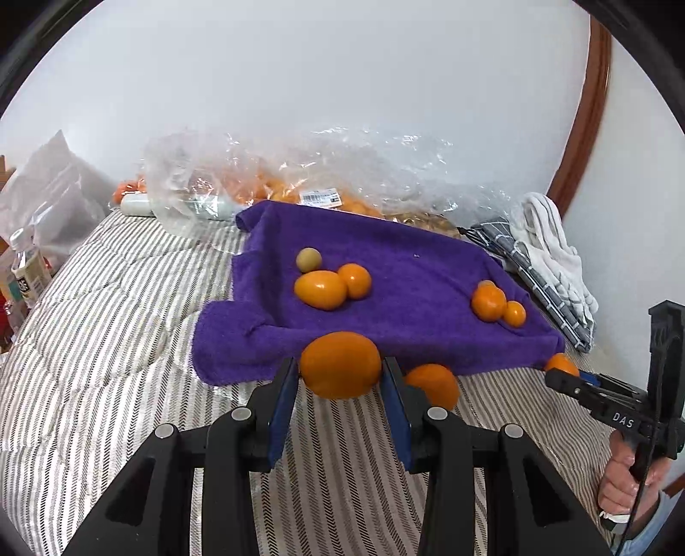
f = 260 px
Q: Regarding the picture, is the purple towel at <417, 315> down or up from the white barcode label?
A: Down.
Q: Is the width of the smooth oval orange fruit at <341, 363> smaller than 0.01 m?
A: No.
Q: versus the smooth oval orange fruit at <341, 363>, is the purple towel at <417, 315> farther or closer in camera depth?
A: Farther.
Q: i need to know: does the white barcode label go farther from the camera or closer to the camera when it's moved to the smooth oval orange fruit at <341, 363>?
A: Closer.
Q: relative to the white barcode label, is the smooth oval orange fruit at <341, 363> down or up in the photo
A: Down.
